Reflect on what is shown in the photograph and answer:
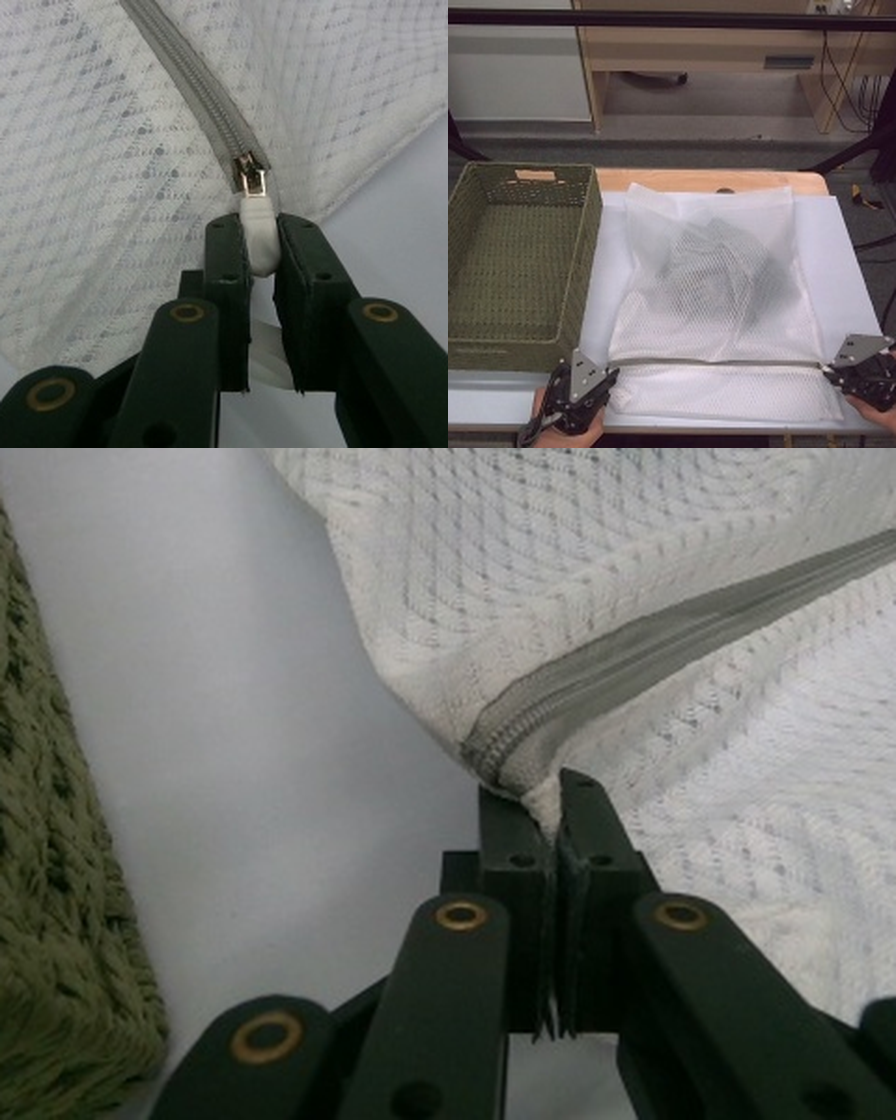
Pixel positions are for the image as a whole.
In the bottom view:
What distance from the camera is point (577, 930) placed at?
3.01 inches

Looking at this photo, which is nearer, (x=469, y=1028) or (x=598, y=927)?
(x=469, y=1028)

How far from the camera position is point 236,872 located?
0.411ft

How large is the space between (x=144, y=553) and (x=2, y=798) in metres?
0.117

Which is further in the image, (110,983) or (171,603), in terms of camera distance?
(171,603)

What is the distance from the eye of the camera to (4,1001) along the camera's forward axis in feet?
0.232

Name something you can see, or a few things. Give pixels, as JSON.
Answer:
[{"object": "zipper", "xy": [721, 617]}]

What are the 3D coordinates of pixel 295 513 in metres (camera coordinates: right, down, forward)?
(-0.047, -0.084, 0.190)

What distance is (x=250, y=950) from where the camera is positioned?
116mm

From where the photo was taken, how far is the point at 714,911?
0.227 feet

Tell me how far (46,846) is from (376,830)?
0.057m

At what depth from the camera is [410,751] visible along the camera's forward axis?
0.138 m

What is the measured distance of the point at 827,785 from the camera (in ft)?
0.349

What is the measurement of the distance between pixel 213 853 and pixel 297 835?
0.057 ft

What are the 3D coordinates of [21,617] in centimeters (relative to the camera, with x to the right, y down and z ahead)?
(-10.5, -4.1, 15.3)

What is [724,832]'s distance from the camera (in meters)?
0.100

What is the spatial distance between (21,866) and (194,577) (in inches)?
4.44

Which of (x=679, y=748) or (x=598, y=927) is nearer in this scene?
(x=598, y=927)
